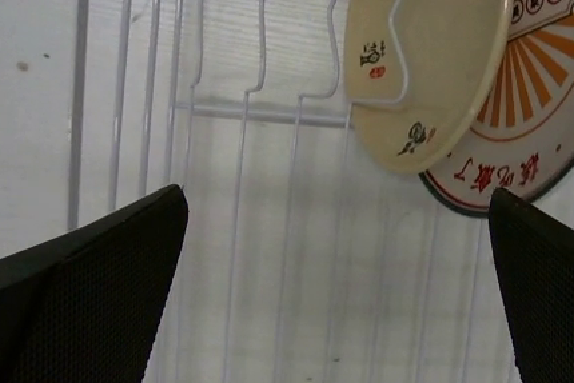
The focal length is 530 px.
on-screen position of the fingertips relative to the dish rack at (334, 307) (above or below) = above
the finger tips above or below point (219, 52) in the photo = below
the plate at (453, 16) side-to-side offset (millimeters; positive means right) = 47
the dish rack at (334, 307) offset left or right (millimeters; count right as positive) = -11
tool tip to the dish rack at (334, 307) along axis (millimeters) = 51
